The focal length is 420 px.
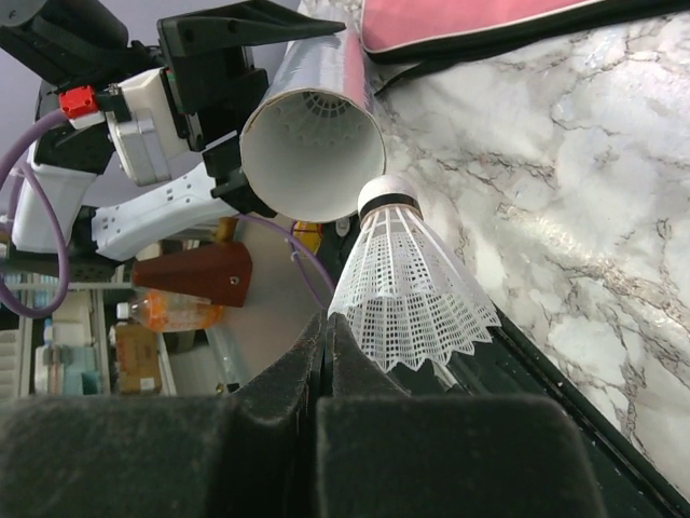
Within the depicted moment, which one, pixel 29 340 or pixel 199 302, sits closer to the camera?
pixel 199 302

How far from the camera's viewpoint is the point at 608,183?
29.2cm

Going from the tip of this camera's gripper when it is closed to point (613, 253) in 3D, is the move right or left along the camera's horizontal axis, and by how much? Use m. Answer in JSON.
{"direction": "right", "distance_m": 0.189}

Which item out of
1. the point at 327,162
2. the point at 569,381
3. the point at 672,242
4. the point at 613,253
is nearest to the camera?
the point at 327,162

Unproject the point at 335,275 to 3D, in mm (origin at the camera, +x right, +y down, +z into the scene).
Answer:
(-16, 19, 564)

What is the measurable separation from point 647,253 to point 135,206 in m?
0.54

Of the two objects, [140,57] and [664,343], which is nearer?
[664,343]

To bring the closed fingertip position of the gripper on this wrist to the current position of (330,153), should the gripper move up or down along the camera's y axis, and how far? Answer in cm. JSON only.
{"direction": "up", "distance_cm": 7.4}

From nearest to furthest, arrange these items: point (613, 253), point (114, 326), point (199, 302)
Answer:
point (613, 253) → point (199, 302) → point (114, 326)

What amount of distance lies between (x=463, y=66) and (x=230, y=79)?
216 mm

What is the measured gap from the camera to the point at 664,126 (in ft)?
0.87

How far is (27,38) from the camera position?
0.941ft

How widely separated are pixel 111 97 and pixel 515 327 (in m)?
0.34

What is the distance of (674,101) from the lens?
0.857 feet

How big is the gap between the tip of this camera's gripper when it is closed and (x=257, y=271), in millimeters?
657

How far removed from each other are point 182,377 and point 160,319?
1.69 meters

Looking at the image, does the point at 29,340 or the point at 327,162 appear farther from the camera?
the point at 29,340

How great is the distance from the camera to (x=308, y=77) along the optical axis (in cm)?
19.4

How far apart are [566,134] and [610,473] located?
244 millimetres

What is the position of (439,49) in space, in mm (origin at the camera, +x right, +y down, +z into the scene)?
(87, -201, 400)

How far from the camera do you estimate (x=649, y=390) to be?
0.886ft

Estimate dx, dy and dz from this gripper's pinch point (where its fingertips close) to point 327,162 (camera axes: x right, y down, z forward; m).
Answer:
(-0.004, -0.069, 0.064)

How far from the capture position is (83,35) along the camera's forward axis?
11.65 inches

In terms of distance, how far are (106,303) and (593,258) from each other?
9.100 ft

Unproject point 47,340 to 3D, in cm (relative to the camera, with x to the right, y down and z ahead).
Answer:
(-151.0, 39.9, 210.7)

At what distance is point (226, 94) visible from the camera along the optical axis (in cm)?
32.9

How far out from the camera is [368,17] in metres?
0.48
